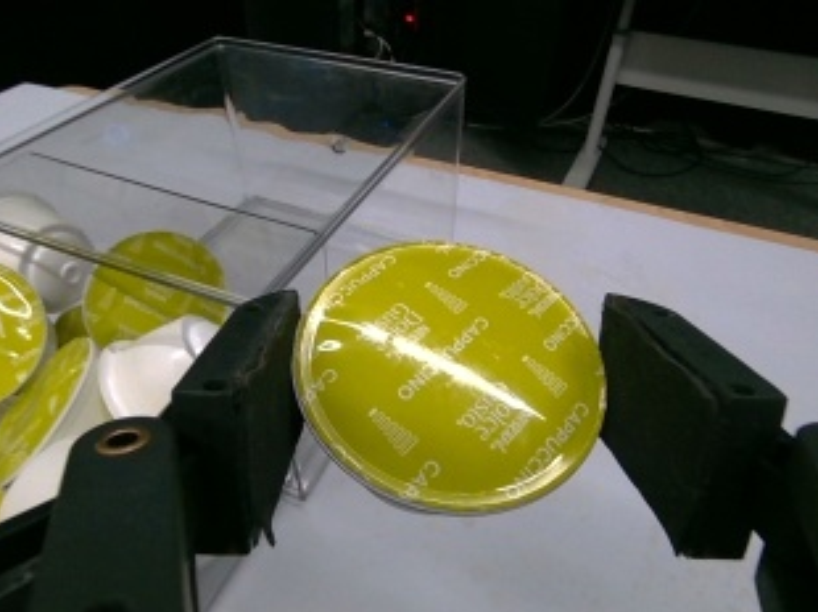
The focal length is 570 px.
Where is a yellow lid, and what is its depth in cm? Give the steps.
Location: (452, 375)
Edge pixels: (296, 378), (602, 378)
Apparent size = 602 - 296 = 306 px
True size ≈ 4.9 cm
Distance from the camera = focal length × true size / apparent size = 570 × 4.9 / 306 = 9.1 cm
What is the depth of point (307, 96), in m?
0.329
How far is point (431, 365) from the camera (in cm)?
9.0
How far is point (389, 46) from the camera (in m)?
1.760
